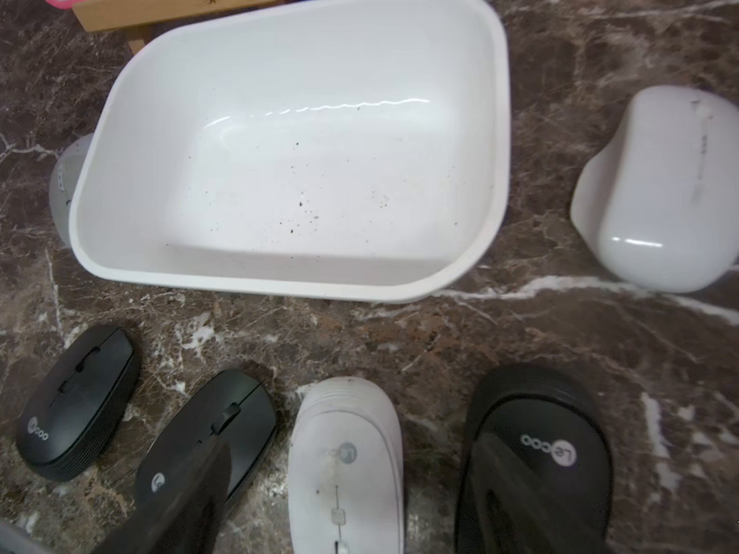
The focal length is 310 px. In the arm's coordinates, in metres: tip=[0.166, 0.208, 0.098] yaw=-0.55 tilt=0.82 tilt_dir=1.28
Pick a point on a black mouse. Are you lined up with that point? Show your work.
Black mouse: at (230, 410)
Where the gripper would land, going straight down: (380, 431)
Offset right in the picture ≈ -0.088 m
Offset up in the picture ≈ 0.006 m
Picture right, in the arm's axes = (cos(yaw), sin(yaw)) = (cos(-0.55), sin(-0.55)) = (0.853, -0.523)
Picture up, in the arm's axes = (-sin(yaw), cos(yaw)) = (0.523, 0.853)
Move = offset right * picture right + offset up * picture up = -0.088 * (0.853, -0.523) + 0.006 * (0.523, 0.853) = (-0.072, 0.051) m
Goal = tip + move = (0.166, 0.208) + (-0.072, 0.051) = (0.094, 0.259) m
Distance to move = sqrt((-0.072)^2 + 0.051^2) = 0.088 m
Lined up (within 0.02 m)? 0.088 >= 0.02, so no
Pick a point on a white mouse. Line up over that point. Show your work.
White mouse: at (668, 195)
Where the gripper would land, going straight down: (380, 431)
Offset right in the picture ≈ 0.139 m
Offset up in the picture ≈ 0.099 m
Picture right, in the arm's axes = (cos(yaw), sin(yaw)) = (cos(-0.55), sin(-0.55)) = (0.853, -0.523)
Picture up, in the arm's axes = (-sin(yaw), cos(yaw)) = (0.523, 0.853)
Move = offset right * picture right + offset up * picture up = 0.139 * (0.853, -0.523) + 0.099 * (0.523, 0.853) = (0.170, 0.012) m
Goal = tip + move = (0.166, 0.208) + (0.170, 0.012) = (0.336, 0.220) m
Distance to move = sqrt(0.170^2 + 0.012^2) = 0.170 m
Lined up to begin with (within 0.02 m)? 0.170 >= 0.02, so no
